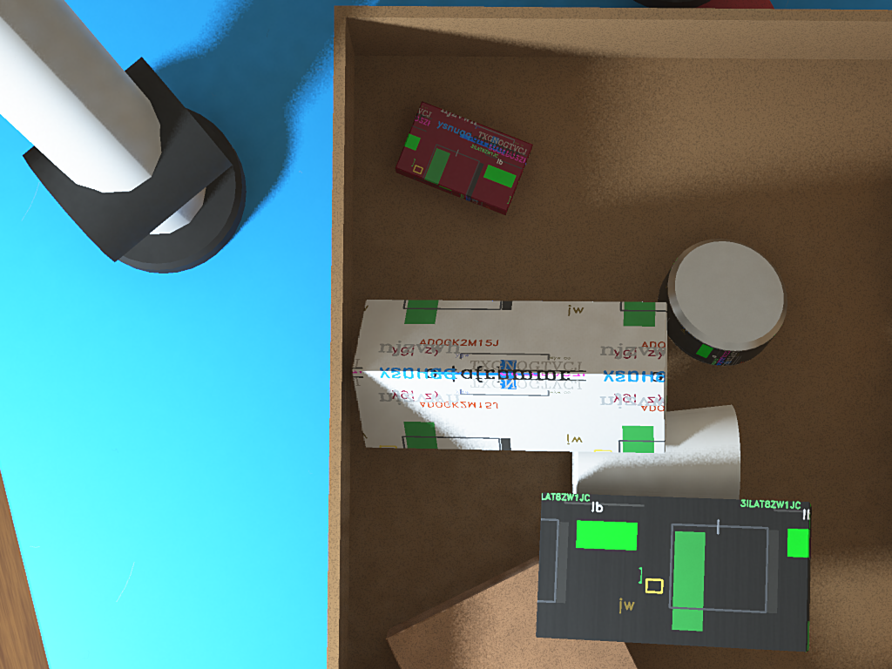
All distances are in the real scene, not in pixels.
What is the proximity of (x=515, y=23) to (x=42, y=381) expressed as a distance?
16.50 inches

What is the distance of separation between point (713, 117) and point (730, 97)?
18 millimetres

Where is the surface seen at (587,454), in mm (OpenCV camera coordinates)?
(95, 80, 1213)

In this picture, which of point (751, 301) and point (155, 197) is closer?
point (155, 197)

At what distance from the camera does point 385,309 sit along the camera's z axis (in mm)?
1218

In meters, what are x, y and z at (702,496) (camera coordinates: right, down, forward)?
(0.171, 0.108, 1.208)

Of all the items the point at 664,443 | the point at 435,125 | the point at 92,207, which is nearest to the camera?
the point at 92,207

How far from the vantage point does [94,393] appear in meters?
1.288

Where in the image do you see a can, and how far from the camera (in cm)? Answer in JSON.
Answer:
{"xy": [723, 301], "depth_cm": 123.9}

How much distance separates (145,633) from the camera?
1.278 metres

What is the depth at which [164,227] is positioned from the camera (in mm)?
1231

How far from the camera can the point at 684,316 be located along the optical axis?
1.230 meters

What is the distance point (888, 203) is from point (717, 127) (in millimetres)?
133

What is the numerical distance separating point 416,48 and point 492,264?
16.1 centimetres

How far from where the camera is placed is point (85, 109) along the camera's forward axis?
1.005 metres

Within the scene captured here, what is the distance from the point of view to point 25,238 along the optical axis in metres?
1.295

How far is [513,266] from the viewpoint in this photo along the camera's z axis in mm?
1291

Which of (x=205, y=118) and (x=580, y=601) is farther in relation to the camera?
(x=205, y=118)
